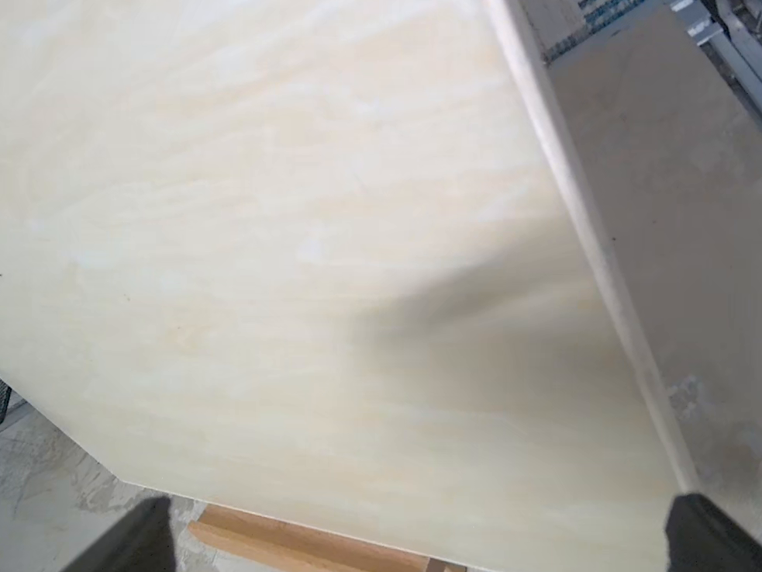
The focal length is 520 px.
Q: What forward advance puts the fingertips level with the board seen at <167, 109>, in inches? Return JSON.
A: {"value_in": 2.6}
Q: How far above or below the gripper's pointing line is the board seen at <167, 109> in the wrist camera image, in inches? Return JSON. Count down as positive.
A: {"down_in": -2.2}
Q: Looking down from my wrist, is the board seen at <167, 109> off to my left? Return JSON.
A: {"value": true}
